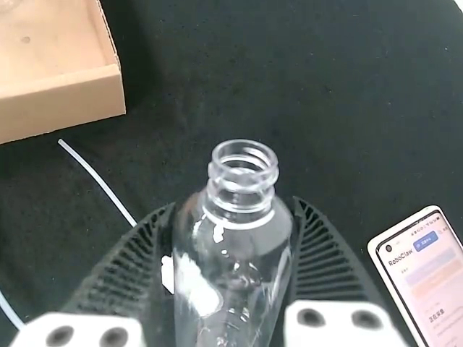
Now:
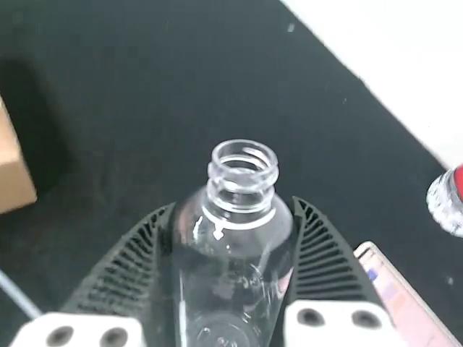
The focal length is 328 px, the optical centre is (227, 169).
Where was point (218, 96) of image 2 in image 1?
[307, 26]
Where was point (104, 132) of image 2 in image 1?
[189, 53]
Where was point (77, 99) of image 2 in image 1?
[165, 14]
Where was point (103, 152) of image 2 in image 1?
[187, 74]
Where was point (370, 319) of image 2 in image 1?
on the gripper
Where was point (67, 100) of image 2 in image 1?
[156, 14]
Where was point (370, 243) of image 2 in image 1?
[437, 205]
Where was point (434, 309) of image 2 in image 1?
out of view
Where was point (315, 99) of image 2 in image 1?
[413, 42]
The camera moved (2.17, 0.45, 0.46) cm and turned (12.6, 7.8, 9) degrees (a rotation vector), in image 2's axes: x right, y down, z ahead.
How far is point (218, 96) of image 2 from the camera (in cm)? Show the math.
Match in image 1: (307, 26)
Lens distortion: small
Corrected for the turn = (307, 26) rotated by (-12.6, -7.8, -9) degrees = (241, 101)
Shift in x = 241 − 218 = 23 px
Pixels from centre = 241 − 227 = 14 px
Depth = (focal length × move right − pixels from centre × move ahead) / shift = (328 × 2.17 − 14 × 0.46) / 23 = (711.76 − 6.44) / 23 = 705.32 / 23 = 30.7 cm
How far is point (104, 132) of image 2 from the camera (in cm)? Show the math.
Match in image 1: (189, 53)
Lens distortion: small
Corrected for the turn = (189, 53) rotated by (-12.6, -7.8, -9) degrees = (134, 138)
Shift in x = 134 − 104 = 30 px
Pixels from centre = 134 − 227 = -93 px
Depth = (focal length × move right − pixels from centre × move ahead) / shift = (328 × 2.17 − (-93) × 0.46) / 30 = (711.76 − (-42.78)) / 30 = 754.54 / 30 = 25.2 cm
